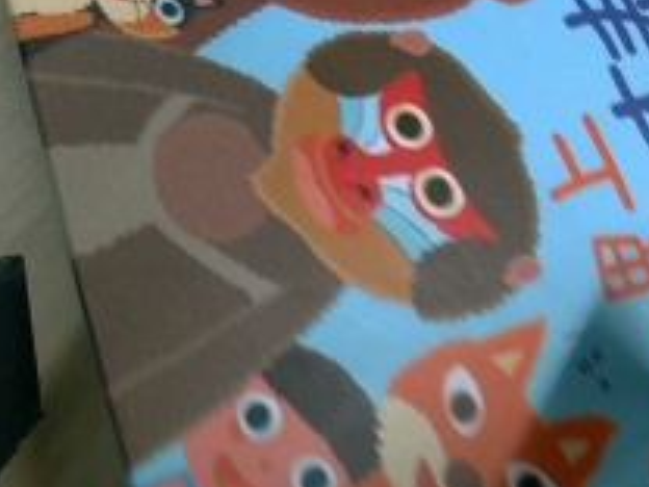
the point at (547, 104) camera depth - 10.2 centimeters
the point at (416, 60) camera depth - 9.9 centimeters
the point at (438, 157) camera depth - 9.5 centimeters
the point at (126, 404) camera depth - 7.5 centimeters
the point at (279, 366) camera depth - 8.1 centimeters
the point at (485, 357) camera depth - 8.7 centimeters
